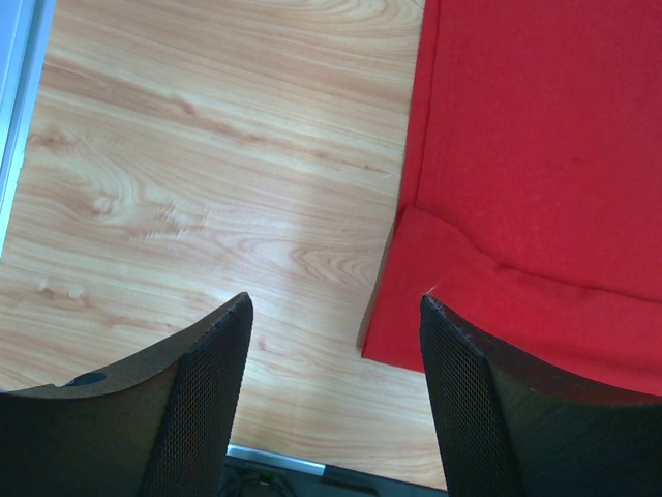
From the end effector fingertips to the red cloth at (530, 220) it is 9.9 inches.
